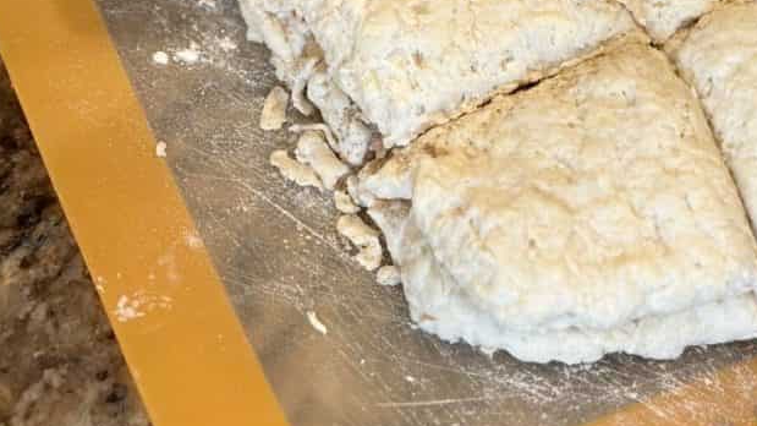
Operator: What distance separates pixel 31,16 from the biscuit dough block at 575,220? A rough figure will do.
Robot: Somewhere around 164 mm.
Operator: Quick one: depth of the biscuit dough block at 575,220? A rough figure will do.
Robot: Estimated at 589 mm.
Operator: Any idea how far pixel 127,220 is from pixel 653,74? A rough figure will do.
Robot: Around 137 mm.
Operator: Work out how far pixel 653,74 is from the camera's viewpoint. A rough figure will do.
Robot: 618 mm.
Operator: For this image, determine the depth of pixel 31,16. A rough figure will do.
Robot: Pixel 31,16 sits about 655 mm away.
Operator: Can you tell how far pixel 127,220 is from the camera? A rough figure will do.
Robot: That's 618 mm.
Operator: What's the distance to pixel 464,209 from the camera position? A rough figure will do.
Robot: The depth is 592 mm.
